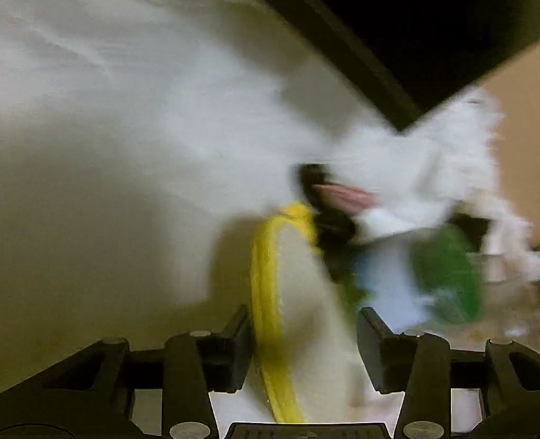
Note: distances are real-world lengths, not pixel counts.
1. Work out how far the spot at pixel (348, 431) is from the spot at pixel (138, 61). Tell me briefly.
~18.4 centimeters
2. Which is further off, the spot at pixel (284, 122) or the spot at pixel (76, 38)? Tell me briefly.
That would be the spot at pixel (284, 122).
3. depth from camera for the spot at pixel (222, 132)
Tell me briefly.
23.1 centimeters from the camera.
